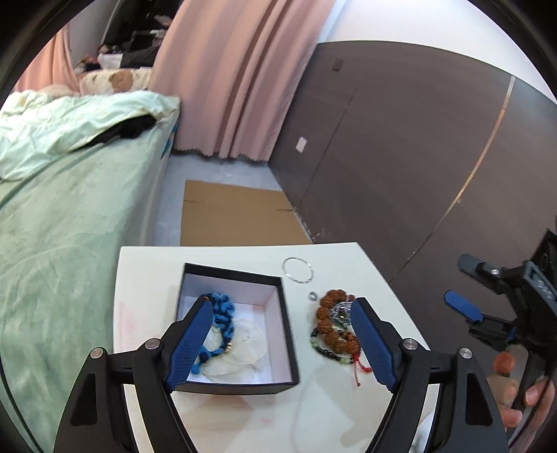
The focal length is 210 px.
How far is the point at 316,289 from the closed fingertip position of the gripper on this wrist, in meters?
0.19

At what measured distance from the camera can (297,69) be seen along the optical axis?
3.871ft

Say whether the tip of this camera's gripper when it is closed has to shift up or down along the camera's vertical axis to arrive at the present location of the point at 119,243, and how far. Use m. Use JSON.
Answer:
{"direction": "up", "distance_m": 0.033}

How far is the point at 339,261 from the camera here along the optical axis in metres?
0.38

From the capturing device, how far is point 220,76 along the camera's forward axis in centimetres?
106.7

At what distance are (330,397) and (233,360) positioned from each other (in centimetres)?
12.0

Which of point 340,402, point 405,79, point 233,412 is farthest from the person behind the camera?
point 405,79

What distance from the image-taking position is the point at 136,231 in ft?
1.17

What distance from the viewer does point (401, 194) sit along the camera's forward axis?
2.250 ft

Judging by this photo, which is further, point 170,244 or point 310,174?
point 310,174

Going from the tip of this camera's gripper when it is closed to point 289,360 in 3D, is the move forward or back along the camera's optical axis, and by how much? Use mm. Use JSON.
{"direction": "forward", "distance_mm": 39}

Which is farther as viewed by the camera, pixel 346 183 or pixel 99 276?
pixel 346 183

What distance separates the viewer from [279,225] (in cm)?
117.9

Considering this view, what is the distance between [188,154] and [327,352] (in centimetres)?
166.5

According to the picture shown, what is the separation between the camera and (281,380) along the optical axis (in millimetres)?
173

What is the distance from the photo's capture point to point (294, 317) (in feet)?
0.86

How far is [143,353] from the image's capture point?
6.1cm

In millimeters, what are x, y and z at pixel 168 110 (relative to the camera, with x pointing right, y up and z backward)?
(-407, 475, -593)

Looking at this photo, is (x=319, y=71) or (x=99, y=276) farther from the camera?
(x=319, y=71)

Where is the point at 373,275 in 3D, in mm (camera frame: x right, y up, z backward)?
(177, -64, -381)

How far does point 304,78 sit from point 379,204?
1.21 m

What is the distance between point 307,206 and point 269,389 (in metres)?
1.14

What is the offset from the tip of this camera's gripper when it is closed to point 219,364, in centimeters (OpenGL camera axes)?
(-5.8, -8.1, -4.4)

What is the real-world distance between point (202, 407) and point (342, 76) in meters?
1.42

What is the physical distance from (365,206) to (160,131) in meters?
0.86

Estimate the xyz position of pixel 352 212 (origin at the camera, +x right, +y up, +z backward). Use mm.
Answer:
(320, 134, -915)

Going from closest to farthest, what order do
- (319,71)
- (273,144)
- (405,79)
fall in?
(405,79)
(319,71)
(273,144)
